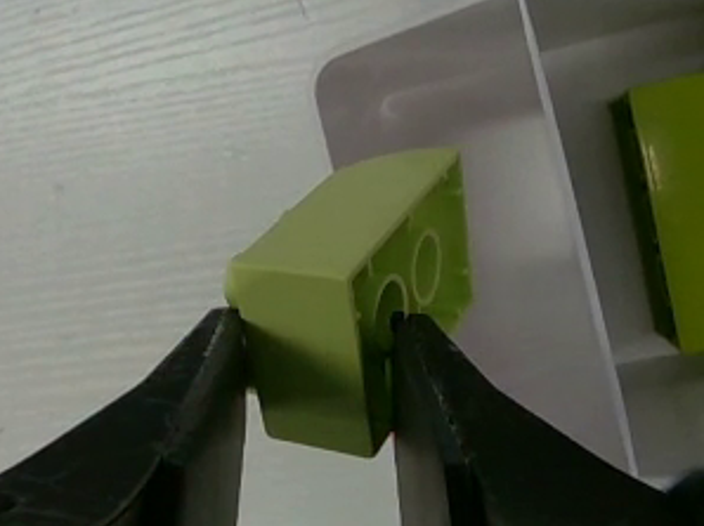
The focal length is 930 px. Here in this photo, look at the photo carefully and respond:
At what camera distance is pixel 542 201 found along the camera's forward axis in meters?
0.255

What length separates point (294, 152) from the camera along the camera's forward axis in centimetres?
26.9

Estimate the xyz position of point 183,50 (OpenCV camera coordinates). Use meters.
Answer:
(-0.050, -0.063, 0.273)

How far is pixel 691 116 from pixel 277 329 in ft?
0.401

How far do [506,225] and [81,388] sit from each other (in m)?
0.140

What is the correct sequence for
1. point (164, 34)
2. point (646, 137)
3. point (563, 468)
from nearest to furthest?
point (563, 468), point (646, 137), point (164, 34)

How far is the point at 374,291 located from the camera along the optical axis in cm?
14.1

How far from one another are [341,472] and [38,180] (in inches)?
5.07

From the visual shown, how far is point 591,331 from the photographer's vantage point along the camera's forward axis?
0.256 meters

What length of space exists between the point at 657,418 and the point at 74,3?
0.677 feet

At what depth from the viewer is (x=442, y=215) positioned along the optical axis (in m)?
0.162

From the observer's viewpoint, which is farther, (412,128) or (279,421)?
(412,128)

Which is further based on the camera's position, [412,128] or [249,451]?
[249,451]

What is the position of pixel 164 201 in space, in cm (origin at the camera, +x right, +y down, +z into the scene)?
(-5.7, -1.9, 27.9)

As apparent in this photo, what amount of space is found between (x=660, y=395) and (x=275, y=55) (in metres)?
0.141

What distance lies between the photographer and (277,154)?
0.270 meters

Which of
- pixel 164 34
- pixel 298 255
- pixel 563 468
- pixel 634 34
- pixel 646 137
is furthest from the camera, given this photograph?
pixel 164 34

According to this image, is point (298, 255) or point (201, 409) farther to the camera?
point (298, 255)

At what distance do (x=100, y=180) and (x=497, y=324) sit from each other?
0.414ft

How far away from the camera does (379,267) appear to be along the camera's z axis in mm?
142

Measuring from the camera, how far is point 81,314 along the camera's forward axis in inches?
11.33

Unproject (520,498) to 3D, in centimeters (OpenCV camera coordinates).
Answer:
(1.3, 1.9, 7.6)

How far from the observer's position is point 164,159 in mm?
277
